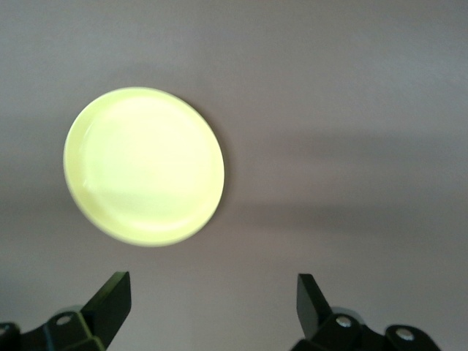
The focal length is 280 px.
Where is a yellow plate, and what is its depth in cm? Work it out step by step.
Location: (145, 165)
Opposite edges: (63, 166), (224, 166)
Apparent size = 224 - 63 = 161 px
Physical size: about 18.7 cm
Depth = focal length * physical size / apparent size = 280 * 18.7 / 161 = 32.5 cm
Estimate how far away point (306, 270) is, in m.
0.364
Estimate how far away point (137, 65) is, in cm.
31.0
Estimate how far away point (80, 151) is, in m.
0.328
